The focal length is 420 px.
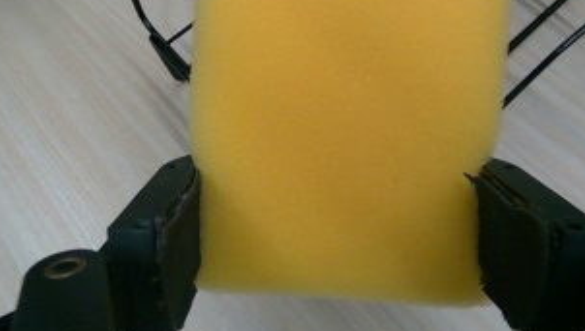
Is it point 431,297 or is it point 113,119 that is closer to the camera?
point 431,297

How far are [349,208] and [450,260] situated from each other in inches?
0.99

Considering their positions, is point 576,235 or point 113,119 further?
point 113,119

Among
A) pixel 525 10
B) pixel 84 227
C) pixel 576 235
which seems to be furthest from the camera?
pixel 525 10

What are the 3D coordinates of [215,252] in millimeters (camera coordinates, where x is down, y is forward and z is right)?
(20, 97, -17)

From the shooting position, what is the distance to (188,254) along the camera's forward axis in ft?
0.281

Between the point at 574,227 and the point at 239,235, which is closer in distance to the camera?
the point at 574,227

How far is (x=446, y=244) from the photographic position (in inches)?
3.65

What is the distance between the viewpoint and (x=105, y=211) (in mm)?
206

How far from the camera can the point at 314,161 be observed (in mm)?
93

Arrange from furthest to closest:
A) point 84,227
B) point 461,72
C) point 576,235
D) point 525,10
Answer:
point 525,10 → point 84,227 → point 461,72 → point 576,235

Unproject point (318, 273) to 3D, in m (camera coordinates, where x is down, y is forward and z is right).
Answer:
(0.024, 0.095, 0.006)

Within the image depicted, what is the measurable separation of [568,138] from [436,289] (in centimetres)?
16.7

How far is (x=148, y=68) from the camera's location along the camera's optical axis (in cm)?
23.0

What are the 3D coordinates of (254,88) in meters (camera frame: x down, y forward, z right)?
(-0.017, 0.092, -0.008)

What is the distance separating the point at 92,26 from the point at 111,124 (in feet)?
0.212

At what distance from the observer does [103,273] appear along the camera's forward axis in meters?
0.065

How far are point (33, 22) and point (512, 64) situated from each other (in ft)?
0.892

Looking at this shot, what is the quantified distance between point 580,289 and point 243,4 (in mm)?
82

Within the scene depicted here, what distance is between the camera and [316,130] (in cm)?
9.2

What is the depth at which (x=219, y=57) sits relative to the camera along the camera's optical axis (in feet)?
0.302

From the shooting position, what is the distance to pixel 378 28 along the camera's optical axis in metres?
0.089

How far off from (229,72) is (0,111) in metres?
0.197
